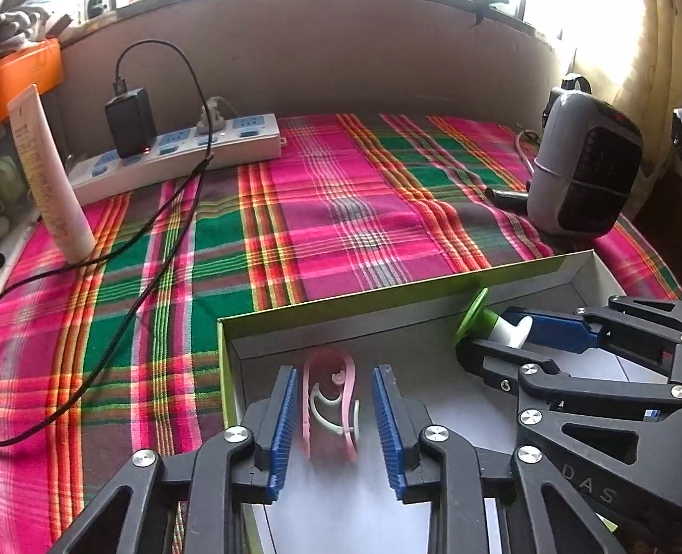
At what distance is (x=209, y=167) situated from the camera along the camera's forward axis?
266mm

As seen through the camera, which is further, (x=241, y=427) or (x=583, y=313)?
(x=583, y=313)

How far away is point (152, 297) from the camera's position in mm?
167

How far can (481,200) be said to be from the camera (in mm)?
261

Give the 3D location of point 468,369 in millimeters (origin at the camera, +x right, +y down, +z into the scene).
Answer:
(63, 45, 140)

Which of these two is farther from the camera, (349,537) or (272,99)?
(272,99)

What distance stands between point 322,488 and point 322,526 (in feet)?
0.06

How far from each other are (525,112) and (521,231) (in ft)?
1.52

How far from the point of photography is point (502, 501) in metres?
0.06

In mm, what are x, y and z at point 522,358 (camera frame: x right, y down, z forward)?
(75, 32, 109)

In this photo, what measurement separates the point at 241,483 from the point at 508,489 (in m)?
0.07

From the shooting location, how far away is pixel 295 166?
0.905 feet

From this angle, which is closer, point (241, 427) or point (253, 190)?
point (241, 427)

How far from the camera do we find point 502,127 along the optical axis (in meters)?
0.44

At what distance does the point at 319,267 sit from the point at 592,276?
0.642 feet

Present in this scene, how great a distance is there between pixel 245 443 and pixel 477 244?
20.4cm

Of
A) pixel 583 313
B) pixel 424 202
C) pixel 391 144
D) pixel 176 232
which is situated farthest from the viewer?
pixel 391 144

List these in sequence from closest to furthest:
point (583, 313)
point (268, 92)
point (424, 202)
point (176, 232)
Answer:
point (583, 313), point (176, 232), point (424, 202), point (268, 92)

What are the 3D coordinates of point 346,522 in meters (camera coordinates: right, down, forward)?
(0.003, 0.098, 0.097)

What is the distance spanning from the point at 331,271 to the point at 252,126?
19.5 centimetres

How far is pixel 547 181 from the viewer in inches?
7.91

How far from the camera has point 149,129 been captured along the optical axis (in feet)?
0.83

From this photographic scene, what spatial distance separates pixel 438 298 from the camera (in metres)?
0.15
